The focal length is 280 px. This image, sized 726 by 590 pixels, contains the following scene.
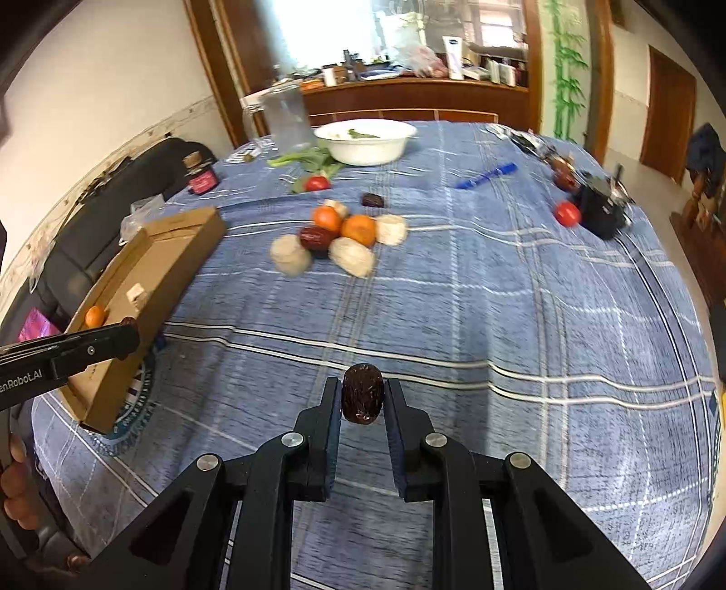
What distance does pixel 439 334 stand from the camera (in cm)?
18.9

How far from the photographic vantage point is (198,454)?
157 mm

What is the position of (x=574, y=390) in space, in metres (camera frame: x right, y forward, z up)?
(0.142, 0.138, -0.051)

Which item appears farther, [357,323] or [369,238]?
[369,238]

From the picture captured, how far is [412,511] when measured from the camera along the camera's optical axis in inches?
4.74

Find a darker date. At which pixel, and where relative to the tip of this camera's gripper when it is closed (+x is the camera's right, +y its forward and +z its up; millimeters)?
(362, 394), offset (0, -13, 2)

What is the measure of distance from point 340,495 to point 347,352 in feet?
0.32

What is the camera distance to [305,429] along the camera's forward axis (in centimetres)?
8.6

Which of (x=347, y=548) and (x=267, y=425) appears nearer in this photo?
(x=347, y=548)

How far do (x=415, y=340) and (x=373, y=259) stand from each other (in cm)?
8.2

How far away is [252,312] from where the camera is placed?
233mm

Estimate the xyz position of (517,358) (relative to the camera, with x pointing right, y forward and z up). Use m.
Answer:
(0.106, 0.164, -0.030)

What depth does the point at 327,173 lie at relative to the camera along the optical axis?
37.7cm

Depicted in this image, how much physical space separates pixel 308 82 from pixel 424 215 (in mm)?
1017

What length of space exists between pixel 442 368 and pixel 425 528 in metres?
0.10

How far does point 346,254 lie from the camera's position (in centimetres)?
22.6

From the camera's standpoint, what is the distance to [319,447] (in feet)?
0.25

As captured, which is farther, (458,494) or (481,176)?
(481,176)
